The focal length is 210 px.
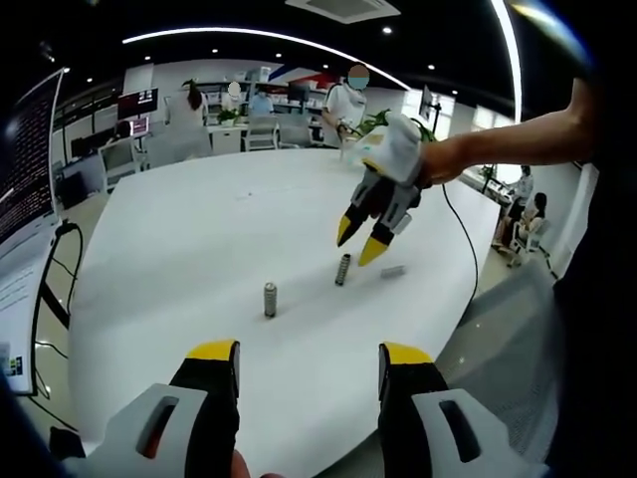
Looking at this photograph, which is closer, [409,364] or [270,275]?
[409,364]

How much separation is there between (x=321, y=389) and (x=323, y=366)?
3.0cm

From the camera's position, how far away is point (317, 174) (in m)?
0.817

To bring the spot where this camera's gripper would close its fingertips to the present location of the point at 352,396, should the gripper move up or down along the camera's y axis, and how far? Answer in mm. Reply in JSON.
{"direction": "down", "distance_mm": 110}

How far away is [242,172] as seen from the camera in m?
0.752

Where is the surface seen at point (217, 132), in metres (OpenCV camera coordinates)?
(-1.297, -1.569, 2.338)

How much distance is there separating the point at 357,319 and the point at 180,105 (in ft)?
8.402

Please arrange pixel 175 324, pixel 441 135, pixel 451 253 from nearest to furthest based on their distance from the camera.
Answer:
pixel 175 324, pixel 451 253, pixel 441 135

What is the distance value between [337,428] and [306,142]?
2570 millimetres

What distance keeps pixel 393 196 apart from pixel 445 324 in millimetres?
229

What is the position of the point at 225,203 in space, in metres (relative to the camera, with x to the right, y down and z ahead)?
(-0.235, -0.121, 0.523)

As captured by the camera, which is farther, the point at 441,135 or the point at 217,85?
the point at 441,135

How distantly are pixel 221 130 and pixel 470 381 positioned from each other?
3.173 metres

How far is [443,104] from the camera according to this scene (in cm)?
388.4

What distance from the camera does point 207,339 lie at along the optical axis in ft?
0.741

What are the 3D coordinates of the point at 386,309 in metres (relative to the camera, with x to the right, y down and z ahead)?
(0.115, 0.095, 0.307)

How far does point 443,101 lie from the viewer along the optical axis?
3.851m

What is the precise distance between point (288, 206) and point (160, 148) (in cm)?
98.4

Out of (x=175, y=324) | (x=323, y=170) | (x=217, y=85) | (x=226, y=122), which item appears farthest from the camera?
(x=217, y=85)

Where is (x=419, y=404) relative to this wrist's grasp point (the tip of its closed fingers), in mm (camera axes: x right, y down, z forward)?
(32, -6, -66)

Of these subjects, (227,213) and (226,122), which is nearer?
(227,213)

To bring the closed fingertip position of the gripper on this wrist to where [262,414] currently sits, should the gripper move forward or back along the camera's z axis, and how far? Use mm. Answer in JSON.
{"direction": "forward", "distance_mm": 49}

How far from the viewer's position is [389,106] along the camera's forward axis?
4.817 meters

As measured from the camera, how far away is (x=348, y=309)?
0.984 feet

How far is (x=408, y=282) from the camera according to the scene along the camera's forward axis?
14.32 inches

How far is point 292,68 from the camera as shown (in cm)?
431.0

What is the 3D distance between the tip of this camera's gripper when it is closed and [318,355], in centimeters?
14.0
